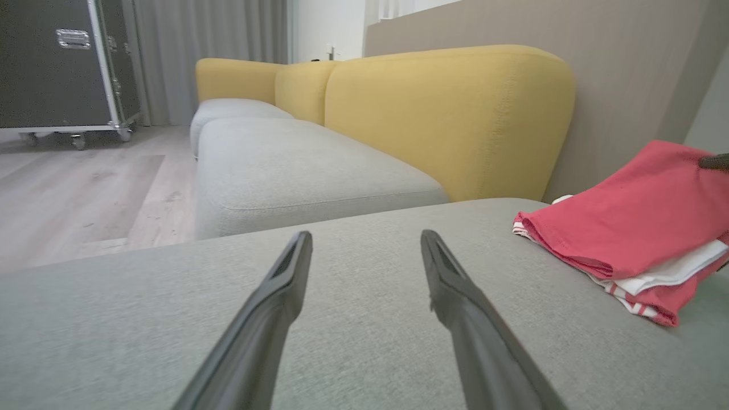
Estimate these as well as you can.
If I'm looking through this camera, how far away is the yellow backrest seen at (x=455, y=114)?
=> about 70.5cm
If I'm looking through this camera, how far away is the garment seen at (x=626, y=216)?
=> about 29.5cm
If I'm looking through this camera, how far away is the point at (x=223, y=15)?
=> about 273.7cm
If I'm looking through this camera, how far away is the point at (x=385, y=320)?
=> about 19.6cm
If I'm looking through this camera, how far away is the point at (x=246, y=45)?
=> about 293.2cm
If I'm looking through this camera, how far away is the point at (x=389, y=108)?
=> about 95.7cm
